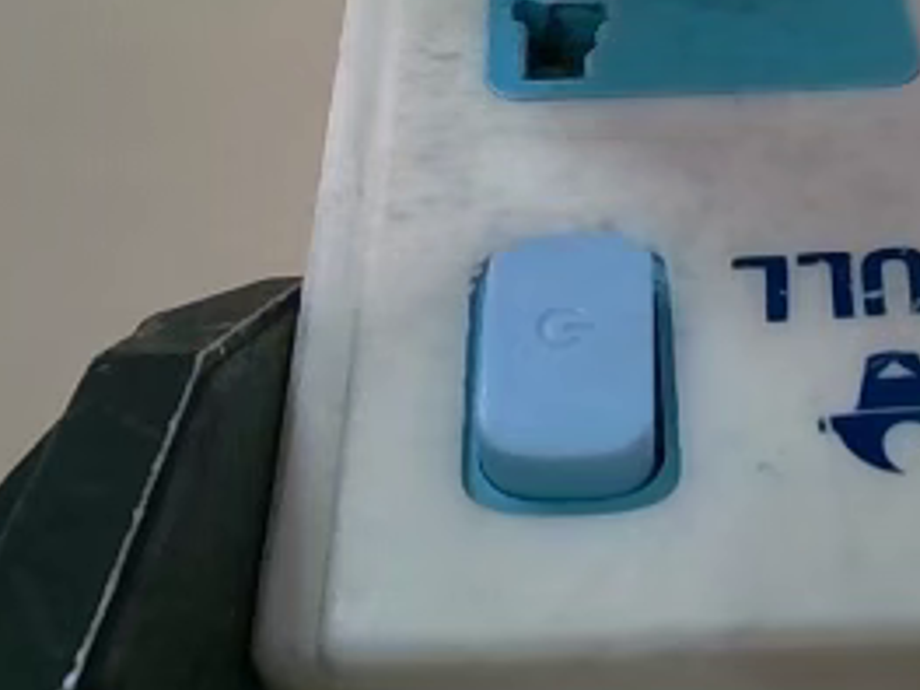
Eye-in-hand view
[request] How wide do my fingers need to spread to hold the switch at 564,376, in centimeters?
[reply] 1.2 cm
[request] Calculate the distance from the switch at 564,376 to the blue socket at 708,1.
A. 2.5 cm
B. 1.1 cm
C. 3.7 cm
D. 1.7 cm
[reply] C. 3.7 cm
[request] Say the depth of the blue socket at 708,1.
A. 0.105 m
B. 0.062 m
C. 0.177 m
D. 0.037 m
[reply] A. 0.105 m
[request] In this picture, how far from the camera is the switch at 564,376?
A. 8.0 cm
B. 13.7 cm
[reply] A. 8.0 cm
